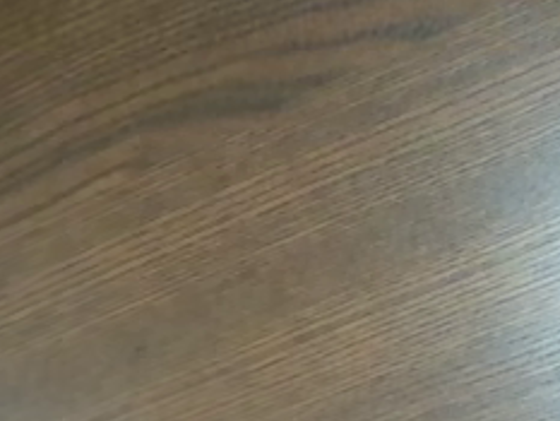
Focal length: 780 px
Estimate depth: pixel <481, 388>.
I'd estimate 26.2 centimetres.
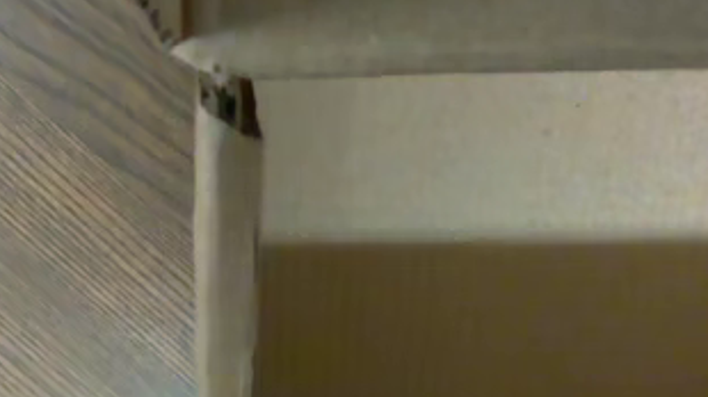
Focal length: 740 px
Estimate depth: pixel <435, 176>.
I'd estimate 17.0 centimetres.
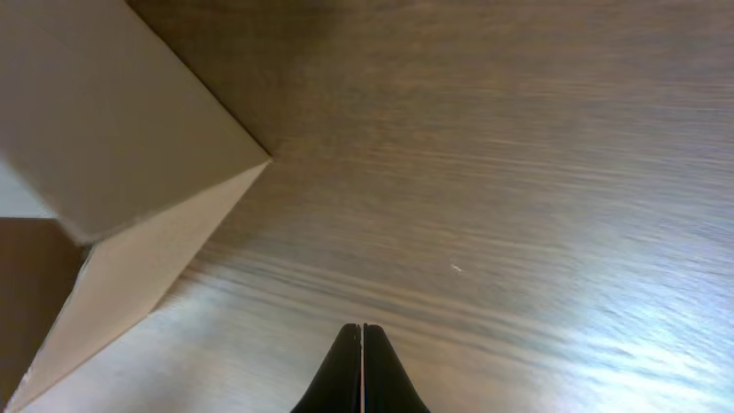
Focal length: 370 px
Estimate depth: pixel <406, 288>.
I'd estimate 19.9 centimetres.
